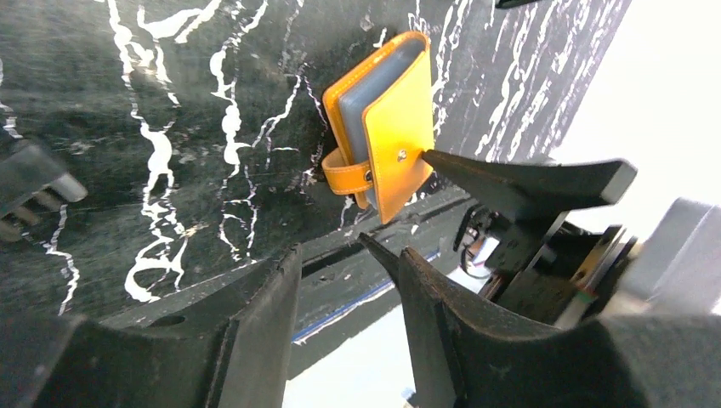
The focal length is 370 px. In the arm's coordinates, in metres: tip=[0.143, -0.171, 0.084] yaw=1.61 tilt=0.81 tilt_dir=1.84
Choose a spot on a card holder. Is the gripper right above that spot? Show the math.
Card holder: at (377, 101)
Where the gripper would land: (246, 176)
Offset right in the picture ≈ 0.065 m
Offset up in the picture ≈ 0.029 m
Picture right, in the arm's axes = (cos(yaw), sin(yaw)) = (cos(1.61), sin(1.61)) = (-0.039, 0.999)
Picture up, in the arm's axes = (-sin(yaw), cos(yaw)) = (-0.999, -0.039)
Move = offset right × picture right + offset up × picture up = 0.065 × (-0.039, 0.999) + 0.029 × (-0.999, -0.039) = (-0.032, 0.064) m
Goal = tip + move = (0.143, -0.171) + (-0.032, 0.064) = (0.111, -0.107) m
Distance to move = √((-0.032)² + 0.064²) = 0.072 m
Lined up (within 0.02 m)? 0.072 ≥ 0.02, so no
